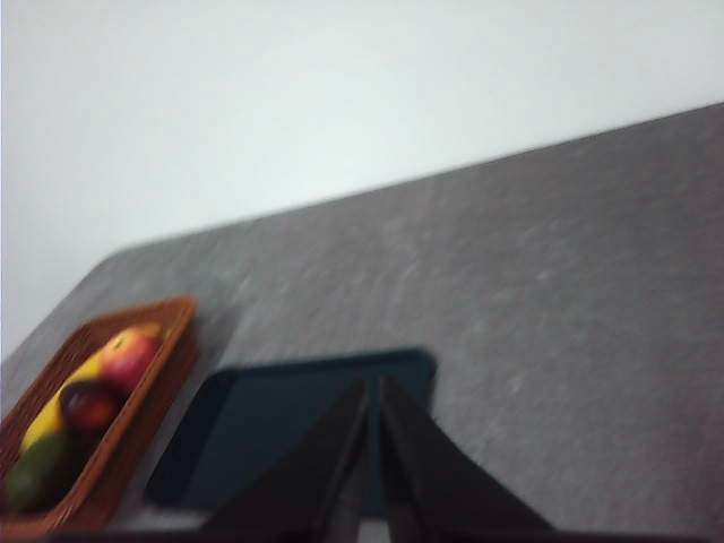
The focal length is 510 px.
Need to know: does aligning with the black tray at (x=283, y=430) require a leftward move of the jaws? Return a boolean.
true
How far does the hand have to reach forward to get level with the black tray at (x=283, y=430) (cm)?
28.4
